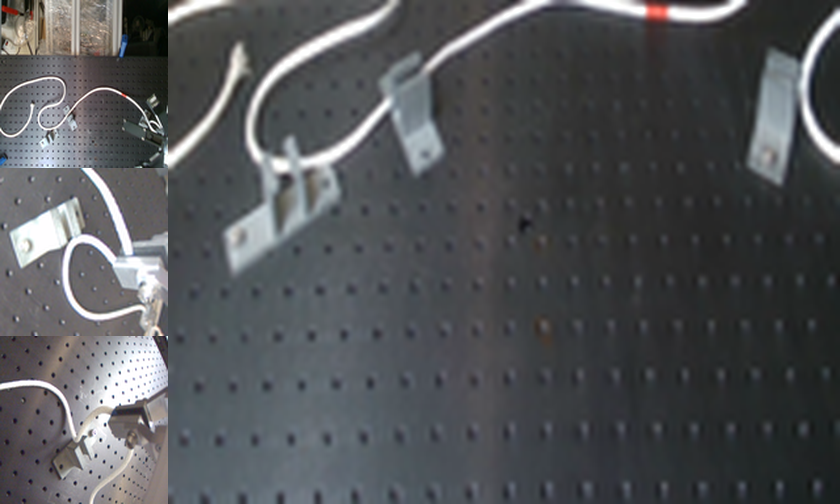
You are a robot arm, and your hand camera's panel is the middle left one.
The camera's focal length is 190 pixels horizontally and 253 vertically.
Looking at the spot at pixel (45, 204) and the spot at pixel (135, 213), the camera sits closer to the spot at pixel (45, 204).
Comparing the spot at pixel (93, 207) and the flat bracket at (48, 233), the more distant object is the spot at pixel (93, 207).
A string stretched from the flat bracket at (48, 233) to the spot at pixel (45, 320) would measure seven centimetres.
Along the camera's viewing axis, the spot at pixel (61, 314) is twenty-one centimetres out.
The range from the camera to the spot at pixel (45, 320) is twenty centimetres.
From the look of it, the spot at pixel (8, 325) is seventeen centimetres from the camera.
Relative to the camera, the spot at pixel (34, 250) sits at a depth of nineteen centimetres.
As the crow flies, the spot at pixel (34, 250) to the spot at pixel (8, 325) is six centimetres.
